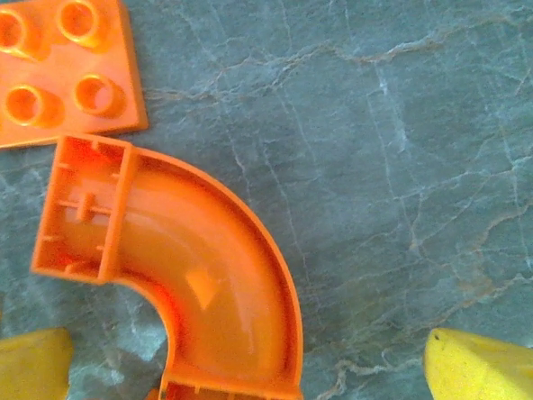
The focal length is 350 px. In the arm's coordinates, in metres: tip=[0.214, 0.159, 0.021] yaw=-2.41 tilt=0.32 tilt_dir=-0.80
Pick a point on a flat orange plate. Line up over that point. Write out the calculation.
Flat orange plate: pixel (38, 72)
Going straight down, the gripper lands at: (250, 345)
Gap right in the image ≈ -0.050 m
Gap up in the image ≈ 0.070 m
Image right, in the arm's axes = (cos(yaw), sin(yaw)) = (cos(-2.41), sin(-2.41)) = (-0.744, -0.668)
Image up, in the arm's axes = (-sin(yaw), cos(yaw)) = (0.668, -0.744)
Move = gap right · image right + gap up · image up = -0.050 · (-0.744, -0.668) + 0.070 · (0.668, -0.744) = (0.084, -0.019) m
New position = tip + move = (0.214, 0.159) + (0.084, -0.019) = (0.298, 0.140) m
Distance to move = √(0.084² + (-0.019)²) = 0.086 m
Lined up before moving (within 0.02 m)? 0.086 ≥ 0.02, so no
